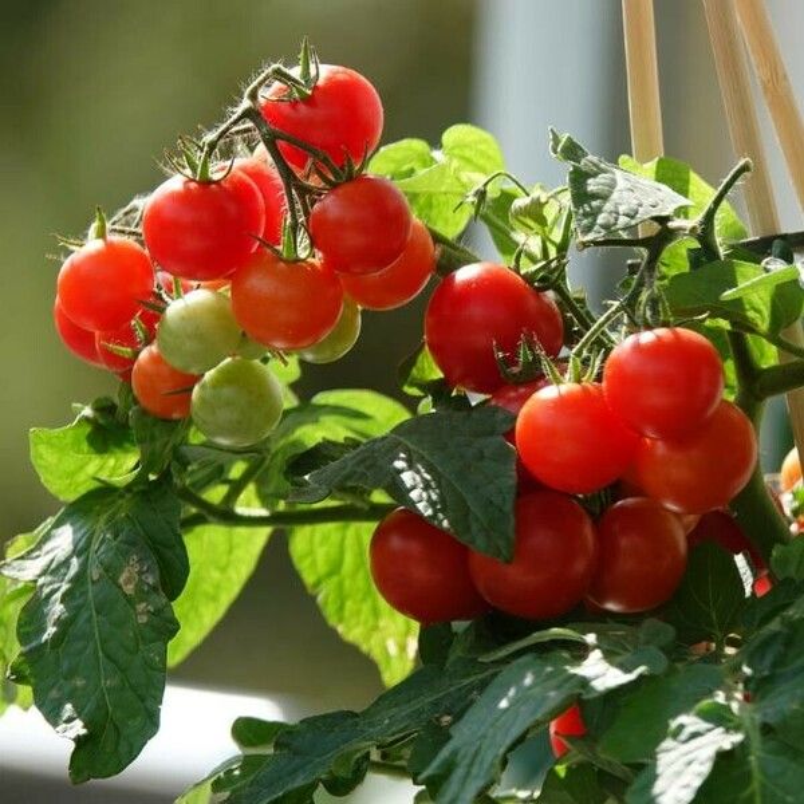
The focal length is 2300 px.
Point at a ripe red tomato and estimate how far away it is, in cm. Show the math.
Location: (487, 323)
Opposite edges: (429, 347), (550, 298)
Span in pixels = sqrt((550 - 429)**2 + (347 - 298)**2) = 131 px
Physical span ~ 2.9 cm
Distance from the camera = focal length * physical span / span in pixels = 2300 * 2.9 / 131 = 50.9 cm
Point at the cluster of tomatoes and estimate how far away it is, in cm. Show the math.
Location: (575, 464)
Opposite edges: (406, 614), (712, 346)
Span in pixels = sqrt((712 - 406)**2 + (614 - 346)**2) = 407 px
Physical span ~ 8.7 cm
Distance from the camera = focal length * physical span / span in pixels = 2300 * 8.7 / 407 = 49.2 cm
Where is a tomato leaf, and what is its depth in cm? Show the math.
Location: (438, 475)
Opposite edges: (312, 472), (513, 483)
Span in pixels = sqrt((513 - 312)**2 + (483 - 472)**2) = 201 px
Physical span ~ 4.2 cm
Distance from the camera = focal length * physical span / span in pixels = 2300 * 4.2 / 201 = 48.1 cm
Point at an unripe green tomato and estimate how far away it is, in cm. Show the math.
Location: (237, 402)
Opposite edges: (196, 425), (276, 379)
Span in pixels = sqrt((276 - 196)**2 + (425 - 379)**2) = 92 px
Physical span ~ 2.1 cm
Distance from the camera = focal length * physical span / span in pixels = 2300 * 2.1 / 92 = 52.5 cm
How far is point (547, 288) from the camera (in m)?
0.53
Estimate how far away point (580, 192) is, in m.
0.47
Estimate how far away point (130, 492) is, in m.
0.55
